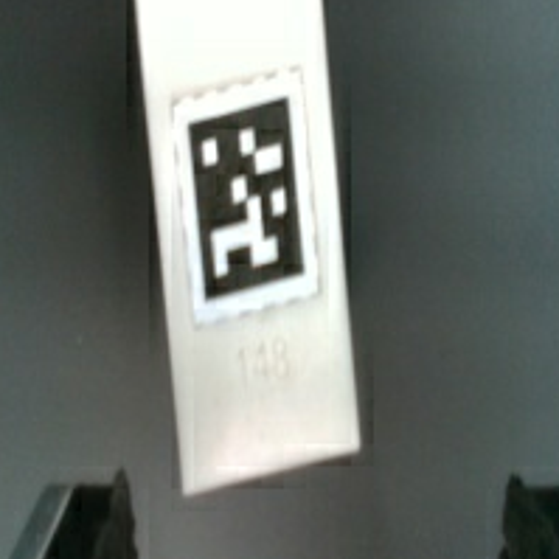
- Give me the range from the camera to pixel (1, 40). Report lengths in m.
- Depth: 0.12 meters.
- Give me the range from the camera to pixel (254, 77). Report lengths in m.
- Depth: 0.09 meters.
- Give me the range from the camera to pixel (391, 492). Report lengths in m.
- Depth: 0.12 meters.
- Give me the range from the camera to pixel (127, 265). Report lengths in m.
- Depth: 0.12 meters.
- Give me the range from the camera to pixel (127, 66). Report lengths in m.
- Depth: 0.12 meters.
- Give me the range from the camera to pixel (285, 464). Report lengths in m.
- Depth: 0.09 meters.
